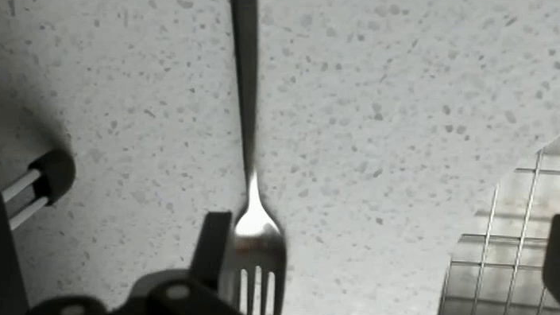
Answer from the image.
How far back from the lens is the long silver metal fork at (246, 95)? 9.0 in
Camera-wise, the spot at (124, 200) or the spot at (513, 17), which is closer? The spot at (513, 17)
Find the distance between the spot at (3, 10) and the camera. 9.2 in
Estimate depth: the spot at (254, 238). 10.0 in
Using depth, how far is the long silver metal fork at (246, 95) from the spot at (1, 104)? 4.2 in
